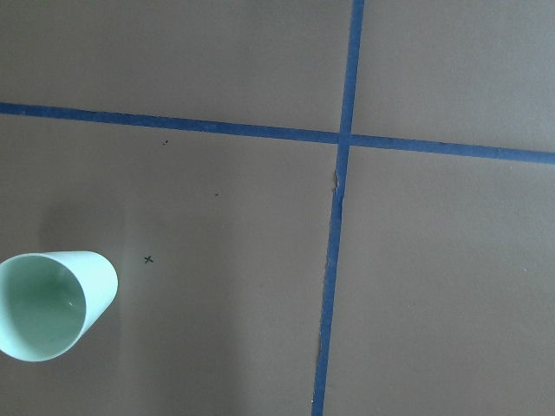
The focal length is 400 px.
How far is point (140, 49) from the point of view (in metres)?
0.354

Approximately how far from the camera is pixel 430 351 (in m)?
0.366

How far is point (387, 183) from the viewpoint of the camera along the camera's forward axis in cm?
36.0

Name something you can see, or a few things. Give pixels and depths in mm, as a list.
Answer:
- green cup [52,303]: 345 mm

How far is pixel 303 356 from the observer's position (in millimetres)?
365

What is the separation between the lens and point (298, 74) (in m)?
0.356

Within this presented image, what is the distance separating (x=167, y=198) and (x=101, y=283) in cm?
9.0

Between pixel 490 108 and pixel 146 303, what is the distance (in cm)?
35.6

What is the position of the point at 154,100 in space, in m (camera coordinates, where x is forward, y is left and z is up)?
(0.355, 0.110, 0.095)

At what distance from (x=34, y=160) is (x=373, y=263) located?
0.317 metres

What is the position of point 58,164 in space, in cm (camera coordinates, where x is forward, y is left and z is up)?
(35.6, 19.6, 3.8)

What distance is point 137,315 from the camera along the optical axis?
36.2cm

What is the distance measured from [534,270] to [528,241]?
2.8 centimetres

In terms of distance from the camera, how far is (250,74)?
0.355 meters

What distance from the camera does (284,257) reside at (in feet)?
1.187
